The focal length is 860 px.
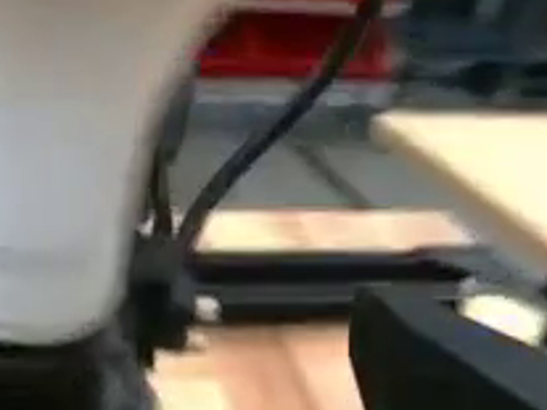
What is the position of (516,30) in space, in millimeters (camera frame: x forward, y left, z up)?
(3966, -994, 751)

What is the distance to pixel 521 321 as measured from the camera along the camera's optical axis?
0.58m

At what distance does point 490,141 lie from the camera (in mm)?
981

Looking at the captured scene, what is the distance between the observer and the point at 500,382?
8.5 centimetres

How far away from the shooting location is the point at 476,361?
0.292 feet

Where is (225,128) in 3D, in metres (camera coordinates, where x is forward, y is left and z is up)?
(3.460, 0.202, 0.306)

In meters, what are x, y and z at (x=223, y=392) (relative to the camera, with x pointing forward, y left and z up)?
(0.512, 0.032, -0.109)

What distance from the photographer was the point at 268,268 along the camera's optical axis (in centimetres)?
62.9

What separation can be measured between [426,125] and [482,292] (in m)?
0.43

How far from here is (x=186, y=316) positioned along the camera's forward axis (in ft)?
0.72

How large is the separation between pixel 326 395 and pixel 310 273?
12.5cm

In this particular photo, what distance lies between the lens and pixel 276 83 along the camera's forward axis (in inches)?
136.93

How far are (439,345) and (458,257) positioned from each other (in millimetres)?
599

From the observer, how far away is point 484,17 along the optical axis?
156.96 inches

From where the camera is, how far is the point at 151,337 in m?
0.22
